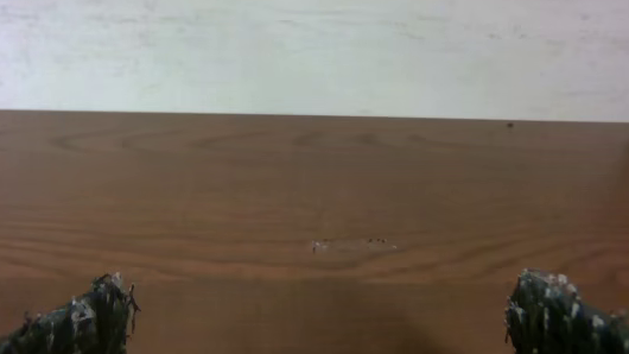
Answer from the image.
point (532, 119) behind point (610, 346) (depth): 0.567 m.
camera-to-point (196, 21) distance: 0.533 m.
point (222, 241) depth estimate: 0.358 m.
